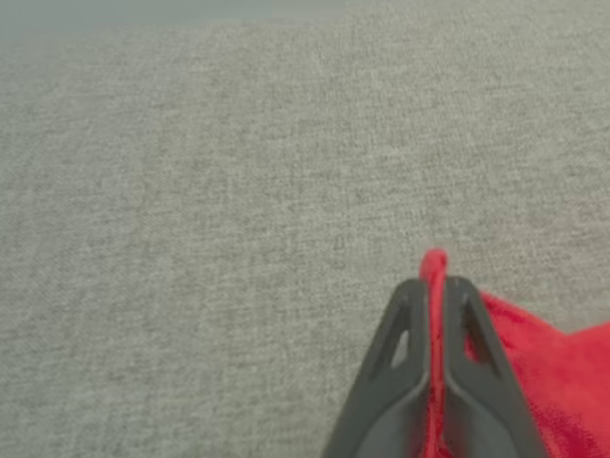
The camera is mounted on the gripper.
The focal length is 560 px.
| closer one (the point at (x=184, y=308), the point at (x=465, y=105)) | the point at (x=184, y=308) |
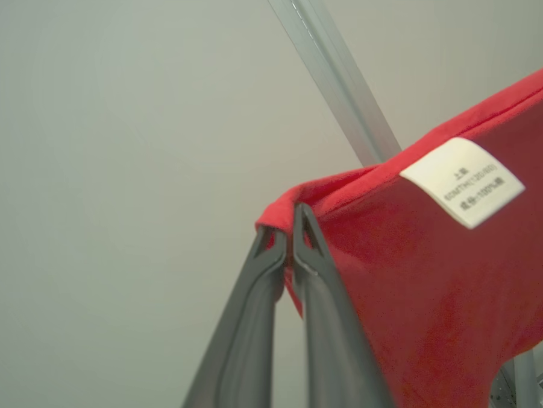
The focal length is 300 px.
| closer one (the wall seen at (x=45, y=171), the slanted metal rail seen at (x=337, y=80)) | the wall |
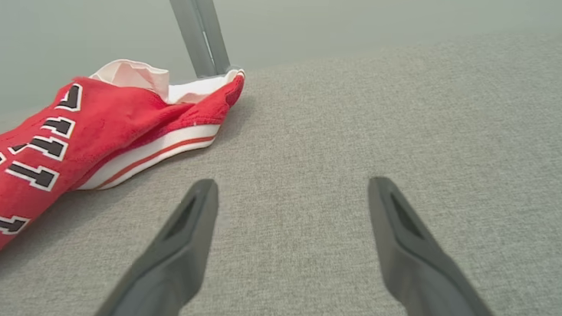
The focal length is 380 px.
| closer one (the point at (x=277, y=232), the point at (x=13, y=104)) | the point at (x=277, y=232) |
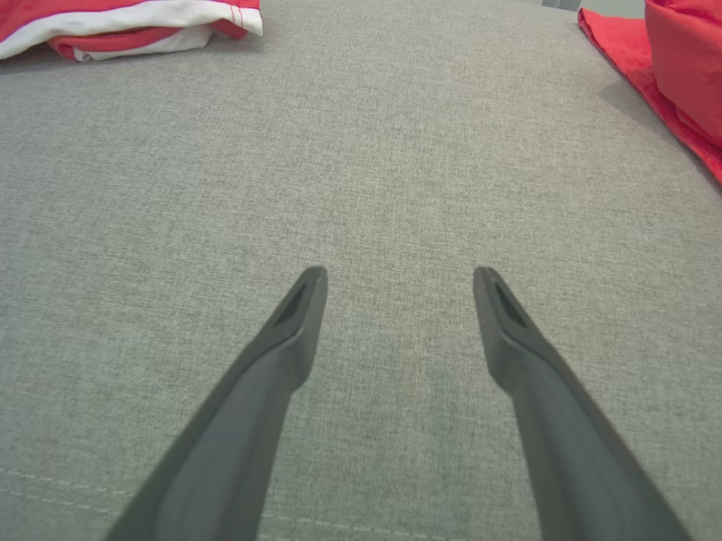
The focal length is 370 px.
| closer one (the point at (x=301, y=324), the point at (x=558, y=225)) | the point at (x=301, y=324) |
